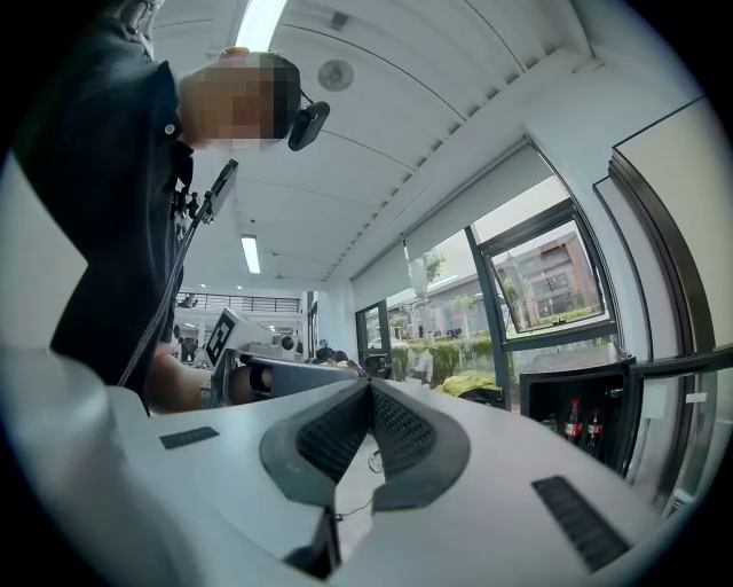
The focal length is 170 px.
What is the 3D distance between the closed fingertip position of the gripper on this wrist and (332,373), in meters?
0.038

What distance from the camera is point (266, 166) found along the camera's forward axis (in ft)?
4.392

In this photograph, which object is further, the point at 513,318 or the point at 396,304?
the point at 396,304

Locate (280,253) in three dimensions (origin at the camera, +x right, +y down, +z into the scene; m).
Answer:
(-1.585, -0.702, 2.877)

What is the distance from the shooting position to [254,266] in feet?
8.124

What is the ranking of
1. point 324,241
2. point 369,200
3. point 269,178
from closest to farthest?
point 269,178, point 369,200, point 324,241

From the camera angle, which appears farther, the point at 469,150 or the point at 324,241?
the point at 324,241

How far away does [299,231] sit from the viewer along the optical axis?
2.398 metres

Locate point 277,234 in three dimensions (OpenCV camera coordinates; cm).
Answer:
(-137.4, -89.0, 238.3)

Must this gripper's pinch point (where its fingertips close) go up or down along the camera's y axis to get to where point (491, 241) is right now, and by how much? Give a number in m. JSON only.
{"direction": "up", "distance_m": 0.507}

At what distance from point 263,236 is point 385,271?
1948mm

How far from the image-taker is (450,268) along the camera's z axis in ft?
5.641

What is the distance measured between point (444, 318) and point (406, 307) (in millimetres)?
618

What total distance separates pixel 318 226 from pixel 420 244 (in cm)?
145.9

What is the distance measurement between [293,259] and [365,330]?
1944 millimetres

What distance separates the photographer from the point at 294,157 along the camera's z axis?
1.324 m

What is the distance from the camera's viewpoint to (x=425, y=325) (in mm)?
2019

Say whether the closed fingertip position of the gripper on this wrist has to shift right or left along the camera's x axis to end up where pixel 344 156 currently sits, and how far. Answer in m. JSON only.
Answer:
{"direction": "left", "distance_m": 0.223}

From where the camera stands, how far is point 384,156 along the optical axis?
4.711ft

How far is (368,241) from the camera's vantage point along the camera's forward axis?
8.169 feet

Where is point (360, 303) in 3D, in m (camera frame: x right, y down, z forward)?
(-0.146, 0.193, 3.201)

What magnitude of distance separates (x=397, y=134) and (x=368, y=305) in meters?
2.396

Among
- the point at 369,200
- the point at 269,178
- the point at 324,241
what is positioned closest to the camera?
the point at 269,178

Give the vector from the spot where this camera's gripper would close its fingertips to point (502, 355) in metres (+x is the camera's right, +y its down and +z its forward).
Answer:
(1.086, 0.454, 1.034)

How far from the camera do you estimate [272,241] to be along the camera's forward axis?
8.229ft

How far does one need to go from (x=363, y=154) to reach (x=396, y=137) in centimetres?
35.2

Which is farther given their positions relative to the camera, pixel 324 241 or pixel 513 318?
pixel 324 241
